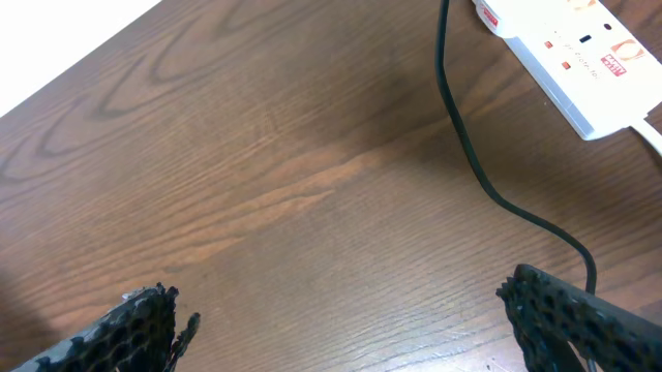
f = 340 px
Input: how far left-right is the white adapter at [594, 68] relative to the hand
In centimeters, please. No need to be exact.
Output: Right 20 centimeters.
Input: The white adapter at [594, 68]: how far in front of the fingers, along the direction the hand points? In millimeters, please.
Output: 191 millimeters.
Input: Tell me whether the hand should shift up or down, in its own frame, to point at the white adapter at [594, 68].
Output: Up.
